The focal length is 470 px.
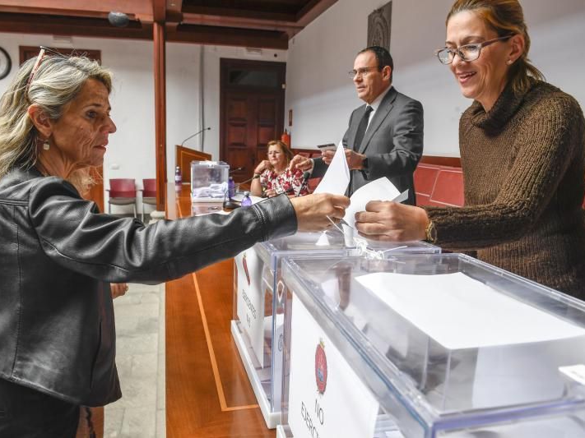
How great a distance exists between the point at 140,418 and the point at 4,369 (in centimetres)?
185

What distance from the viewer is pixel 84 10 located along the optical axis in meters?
5.96

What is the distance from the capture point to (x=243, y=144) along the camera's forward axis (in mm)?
8506

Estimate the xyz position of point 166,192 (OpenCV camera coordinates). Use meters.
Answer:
(-1.37, -0.29, 5.14)

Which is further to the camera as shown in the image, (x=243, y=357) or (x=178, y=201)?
(x=178, y=201)

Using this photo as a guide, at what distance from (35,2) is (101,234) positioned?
21.5 ft

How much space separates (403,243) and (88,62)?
0.76 m

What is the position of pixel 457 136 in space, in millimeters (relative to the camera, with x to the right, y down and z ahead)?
(1314, -664, 3795)

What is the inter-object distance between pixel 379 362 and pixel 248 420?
0.50 meters

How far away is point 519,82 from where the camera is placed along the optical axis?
107cm

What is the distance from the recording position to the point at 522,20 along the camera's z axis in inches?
42.3

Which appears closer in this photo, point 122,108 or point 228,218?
point 228,218

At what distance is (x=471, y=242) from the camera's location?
34.5 inches

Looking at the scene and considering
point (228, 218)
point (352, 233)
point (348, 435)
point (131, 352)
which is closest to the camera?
point (348, 435)

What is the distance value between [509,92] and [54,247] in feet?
3.21

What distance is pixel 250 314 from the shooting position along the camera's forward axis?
41.3 inches

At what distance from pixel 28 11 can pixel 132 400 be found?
18.8 feet

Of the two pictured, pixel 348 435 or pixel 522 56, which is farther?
pixel 522 56

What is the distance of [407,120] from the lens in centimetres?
209

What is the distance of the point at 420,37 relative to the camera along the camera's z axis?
4.31 meters

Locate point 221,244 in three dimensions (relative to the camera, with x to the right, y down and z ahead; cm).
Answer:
(-11, 4, 72)

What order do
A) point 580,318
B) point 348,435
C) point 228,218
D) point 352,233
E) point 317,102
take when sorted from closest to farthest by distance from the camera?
point 348,435 < point 580,318 < point 228,218 < point 352,233 < point 317,102

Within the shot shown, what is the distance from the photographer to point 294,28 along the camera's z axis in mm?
7696
